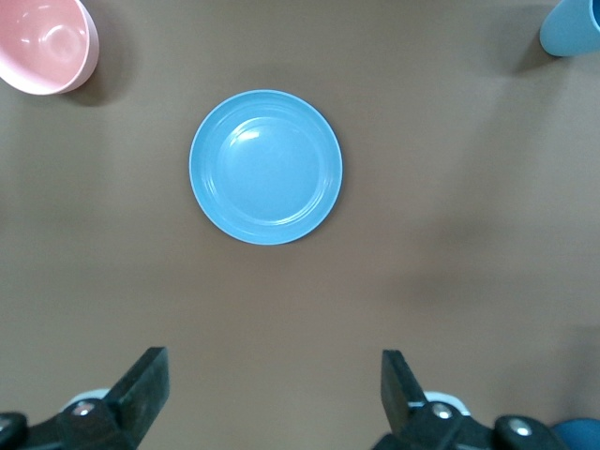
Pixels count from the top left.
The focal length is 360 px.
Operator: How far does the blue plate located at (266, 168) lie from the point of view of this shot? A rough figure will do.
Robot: 49 cm
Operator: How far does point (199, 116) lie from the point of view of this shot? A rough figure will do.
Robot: 48 cm
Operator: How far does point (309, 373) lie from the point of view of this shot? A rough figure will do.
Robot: 55 cm
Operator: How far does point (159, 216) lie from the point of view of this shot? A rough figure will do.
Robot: 52 cm
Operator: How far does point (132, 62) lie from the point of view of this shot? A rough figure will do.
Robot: 48 cm
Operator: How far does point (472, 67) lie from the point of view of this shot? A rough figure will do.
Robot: 45 cm
